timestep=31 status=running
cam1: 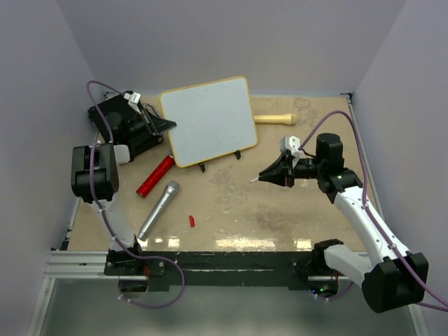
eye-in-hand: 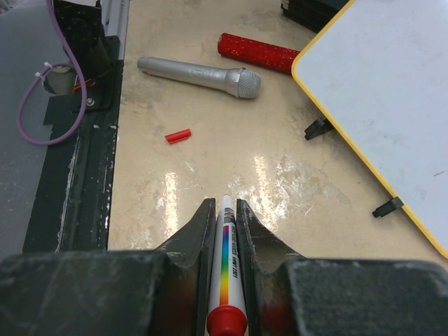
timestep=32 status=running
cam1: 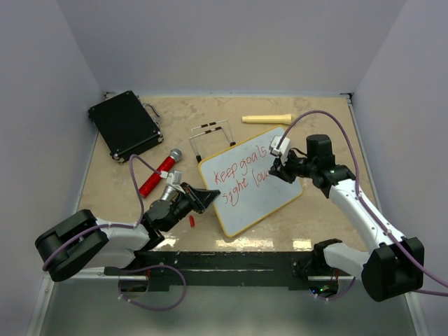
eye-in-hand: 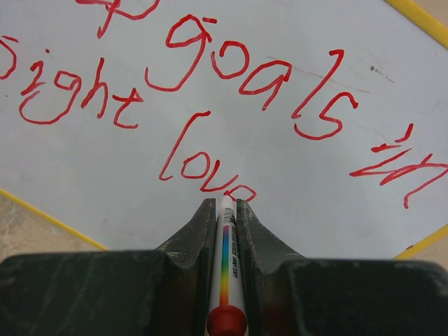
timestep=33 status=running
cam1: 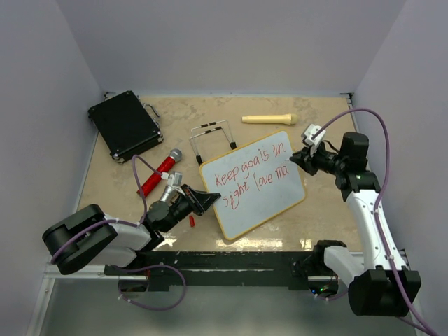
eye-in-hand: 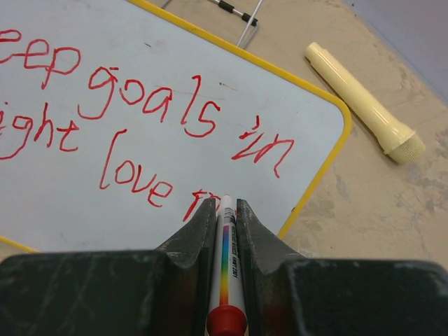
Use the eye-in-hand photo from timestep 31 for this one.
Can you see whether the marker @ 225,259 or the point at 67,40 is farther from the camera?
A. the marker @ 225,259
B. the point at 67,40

B

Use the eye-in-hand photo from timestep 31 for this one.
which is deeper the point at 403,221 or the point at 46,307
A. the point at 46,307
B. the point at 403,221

B

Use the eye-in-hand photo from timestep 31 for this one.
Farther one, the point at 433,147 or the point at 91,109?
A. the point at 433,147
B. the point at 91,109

B

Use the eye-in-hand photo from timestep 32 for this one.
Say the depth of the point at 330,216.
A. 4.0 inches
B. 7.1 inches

B

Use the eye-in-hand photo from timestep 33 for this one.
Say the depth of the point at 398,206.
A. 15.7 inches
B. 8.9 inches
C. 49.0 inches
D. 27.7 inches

A

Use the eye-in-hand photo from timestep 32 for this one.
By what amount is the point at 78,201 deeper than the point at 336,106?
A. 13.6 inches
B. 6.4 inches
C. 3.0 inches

C

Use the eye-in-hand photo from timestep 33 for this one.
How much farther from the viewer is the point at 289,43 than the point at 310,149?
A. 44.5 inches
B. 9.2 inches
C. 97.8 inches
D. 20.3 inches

B

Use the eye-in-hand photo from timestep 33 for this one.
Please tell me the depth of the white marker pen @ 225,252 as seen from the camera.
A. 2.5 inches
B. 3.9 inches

B

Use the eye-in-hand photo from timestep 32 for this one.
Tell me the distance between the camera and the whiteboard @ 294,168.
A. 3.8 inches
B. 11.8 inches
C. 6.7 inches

C

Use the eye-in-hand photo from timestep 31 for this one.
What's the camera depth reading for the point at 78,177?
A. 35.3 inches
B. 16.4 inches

B

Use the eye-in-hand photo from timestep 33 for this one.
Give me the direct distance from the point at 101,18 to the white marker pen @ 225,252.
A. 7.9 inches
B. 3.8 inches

A

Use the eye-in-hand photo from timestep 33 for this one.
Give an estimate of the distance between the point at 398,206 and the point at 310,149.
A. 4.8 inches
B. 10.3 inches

B

